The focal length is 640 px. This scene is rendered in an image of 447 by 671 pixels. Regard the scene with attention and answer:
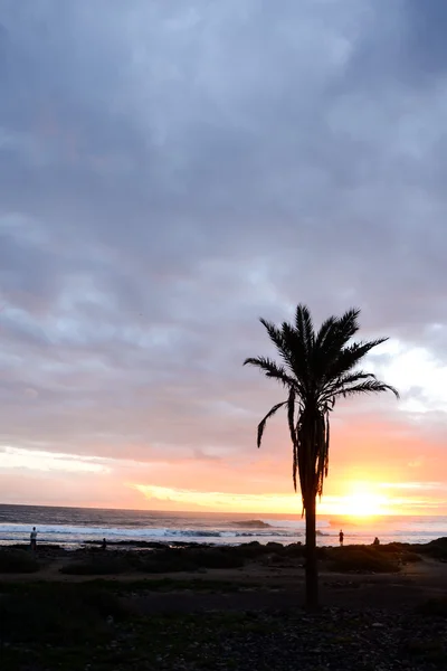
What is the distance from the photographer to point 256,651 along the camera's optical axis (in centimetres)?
1358

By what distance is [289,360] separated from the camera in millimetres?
19391

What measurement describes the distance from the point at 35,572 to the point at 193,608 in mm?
15102

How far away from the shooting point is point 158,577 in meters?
29.5

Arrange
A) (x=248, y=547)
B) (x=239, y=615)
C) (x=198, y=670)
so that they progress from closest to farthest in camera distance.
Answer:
(x=198, y=670)
(x=239, y=615)
(x=248, y=547)

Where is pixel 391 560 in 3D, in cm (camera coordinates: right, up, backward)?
(1084, -1452, -4131)

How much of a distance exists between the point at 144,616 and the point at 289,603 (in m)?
5.29

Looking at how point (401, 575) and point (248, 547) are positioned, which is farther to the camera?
point (248, 547)

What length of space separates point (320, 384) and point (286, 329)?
193cm

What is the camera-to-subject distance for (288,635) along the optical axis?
49.7ft

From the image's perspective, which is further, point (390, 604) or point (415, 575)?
point (415, 575)

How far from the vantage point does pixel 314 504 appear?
736 inches

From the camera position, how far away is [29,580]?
2580cm

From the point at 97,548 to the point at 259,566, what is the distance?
2388 centimetres

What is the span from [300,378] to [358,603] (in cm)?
787

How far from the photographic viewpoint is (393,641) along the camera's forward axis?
1499cm

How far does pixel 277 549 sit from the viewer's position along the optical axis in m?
50.3

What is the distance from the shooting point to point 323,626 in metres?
16.3

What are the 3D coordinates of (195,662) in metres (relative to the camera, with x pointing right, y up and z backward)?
(-0.55, -6.31, -12.37)

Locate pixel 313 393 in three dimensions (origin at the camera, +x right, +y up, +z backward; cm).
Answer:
(269, -172, -1916)

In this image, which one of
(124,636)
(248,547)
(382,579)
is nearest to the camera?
(124,636)

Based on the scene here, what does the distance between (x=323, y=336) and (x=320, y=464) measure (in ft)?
12.5

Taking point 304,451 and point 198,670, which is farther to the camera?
point 304,451
